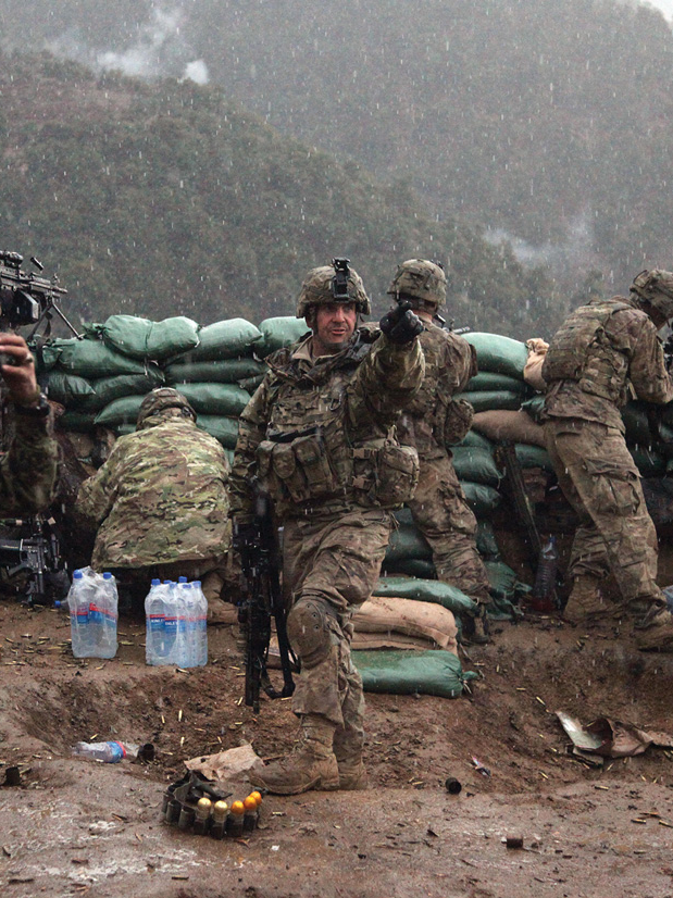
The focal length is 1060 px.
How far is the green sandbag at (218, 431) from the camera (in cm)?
721.1
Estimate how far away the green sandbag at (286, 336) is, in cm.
717.2
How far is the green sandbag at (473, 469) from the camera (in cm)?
710.5
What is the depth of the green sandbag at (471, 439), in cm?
722.3
